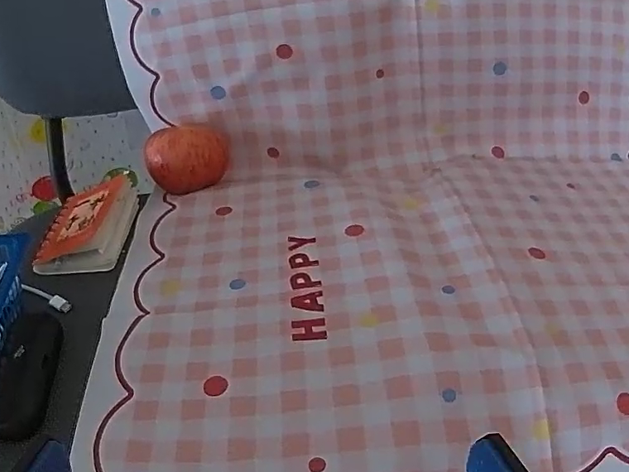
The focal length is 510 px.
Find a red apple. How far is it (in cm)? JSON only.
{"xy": [184, 156], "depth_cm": 45.9}
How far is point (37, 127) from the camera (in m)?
0.602
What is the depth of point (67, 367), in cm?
33.5
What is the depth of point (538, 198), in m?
0.424
